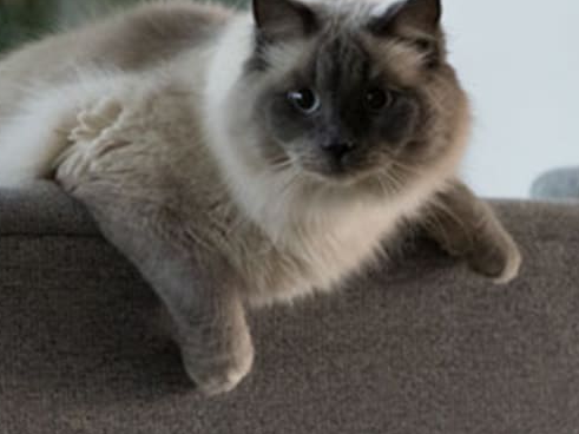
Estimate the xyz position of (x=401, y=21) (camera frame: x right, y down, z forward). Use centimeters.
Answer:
(9, -15, 156)

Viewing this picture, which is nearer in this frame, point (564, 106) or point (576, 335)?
point (576, 335)

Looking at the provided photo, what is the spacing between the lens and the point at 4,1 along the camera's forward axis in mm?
4675

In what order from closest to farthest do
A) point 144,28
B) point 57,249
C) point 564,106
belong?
point 57,249 < point 144,28 < point 564,106

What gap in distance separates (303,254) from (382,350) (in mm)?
111

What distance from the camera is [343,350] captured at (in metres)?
1.58

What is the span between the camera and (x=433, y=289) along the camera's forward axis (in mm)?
1629

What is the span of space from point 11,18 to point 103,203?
10.5ft

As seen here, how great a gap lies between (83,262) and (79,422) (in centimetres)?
12

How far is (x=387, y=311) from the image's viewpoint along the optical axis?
63.2 inches

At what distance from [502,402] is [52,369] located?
399 millimetres

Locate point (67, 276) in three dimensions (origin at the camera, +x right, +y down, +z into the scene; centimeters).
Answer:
(-16, 4, 147)

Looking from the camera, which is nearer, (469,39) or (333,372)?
(333,372)

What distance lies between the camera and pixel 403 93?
5.10 ft

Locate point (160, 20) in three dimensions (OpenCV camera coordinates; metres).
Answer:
(-0.12, -0.18, 1.83)

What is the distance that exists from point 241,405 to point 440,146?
262 mm

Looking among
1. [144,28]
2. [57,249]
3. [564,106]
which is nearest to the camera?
[57,249]

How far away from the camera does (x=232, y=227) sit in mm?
1557

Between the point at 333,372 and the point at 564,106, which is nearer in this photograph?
the point at 333,372

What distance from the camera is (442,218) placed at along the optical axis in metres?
1.62

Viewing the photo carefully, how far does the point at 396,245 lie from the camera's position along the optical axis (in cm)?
162

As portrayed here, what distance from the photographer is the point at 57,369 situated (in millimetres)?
1463

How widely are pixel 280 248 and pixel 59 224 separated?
18cm
